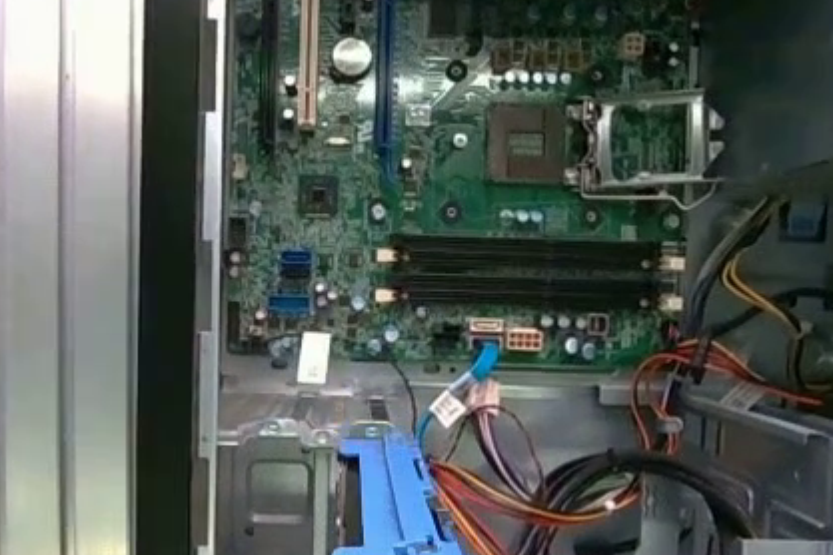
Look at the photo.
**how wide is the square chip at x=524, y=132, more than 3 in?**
Nope

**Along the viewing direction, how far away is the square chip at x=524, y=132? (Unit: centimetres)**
42 cm

